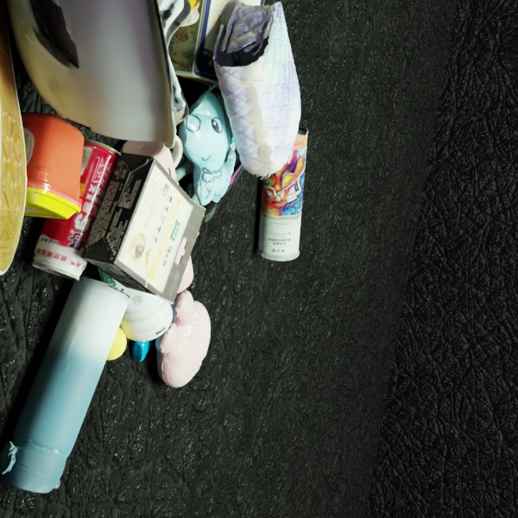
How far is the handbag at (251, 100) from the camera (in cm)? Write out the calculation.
Edge pixels: (241, 2), (277, 172)
Actual size across the line of sight: about 21.5 cm
Apparent size = sqrt((277 - 241)^2 + (172 - 2)^2) = 174 px
Focal length: about 790 px
Depth = focal length * actual size / apparent size = 790 * 21.5 / 174 = 97.6 cm
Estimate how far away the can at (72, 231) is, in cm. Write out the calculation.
Edge pixels: (92, 141), (55, 275)
Actual size across the line of sight: about 13.7 cm
Apparent size = sqrt((92 - 55)^2 + (275 - 141)^2) = 139 px
Depth = focal length * actual size / apparent size = 790 * 13.7 / 139 = 77.9 cm
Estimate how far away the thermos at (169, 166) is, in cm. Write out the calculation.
Edge pixels: (131, 140), (189, 285)
Actual size across the line of sight: about 18.3 cm
Apparent size = sqrt((189 - 131)^2 + (285 - 140)^2) = 156 px
Depth = focal length * actual size / apparent size = 790 * 18.3 / 156 = 92.7 cm
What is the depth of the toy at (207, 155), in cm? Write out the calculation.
Edge pixels: (197, 98), (220, 200)
Actual size across the line of sight: about 13.2 cm
Apparent size = sqrt((220 - 197)^2 + (200 - 98)^2) = 105 px
Depth = focal length * actual size / apparent size = 790 * 13.2 / 105 = 99.3 cm
